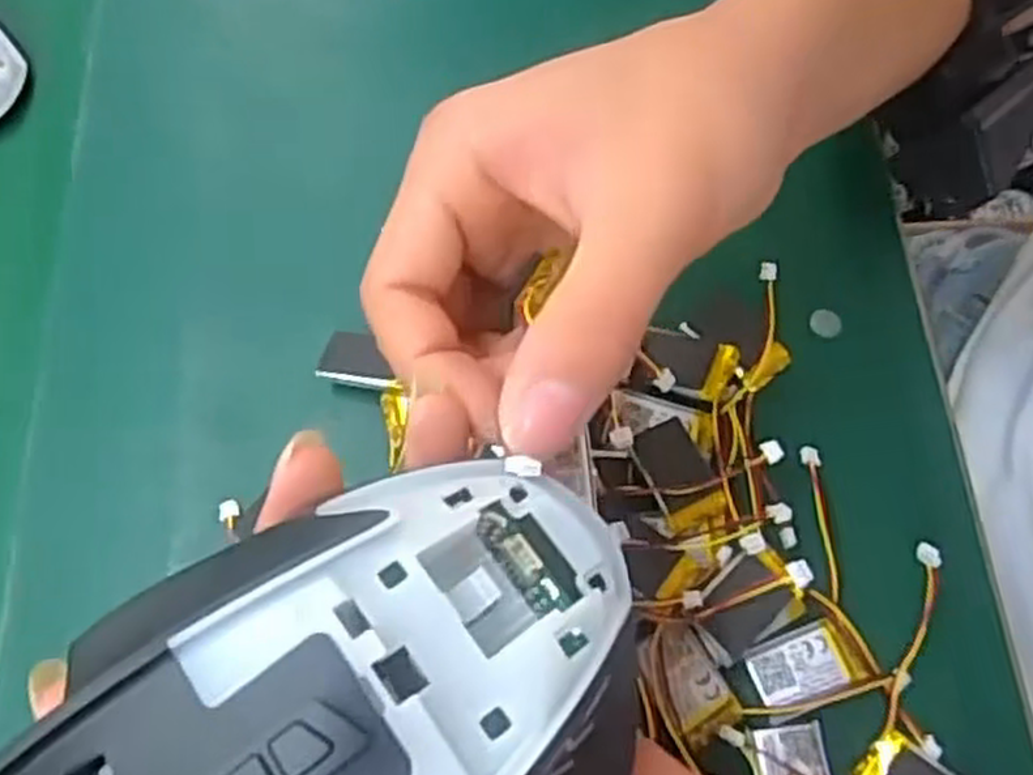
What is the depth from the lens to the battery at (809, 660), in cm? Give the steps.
Edges: (754, 695), (861, 648)
True span across the view ≈ 3.3 cm
Span in the image = √((861 − 754)² + (695 − 648)²) = 117 px
Focal length ≈ 980 px
Depth = focal length × true span / span in the image = 980 × 3.3 / 117 = 27.6 cm
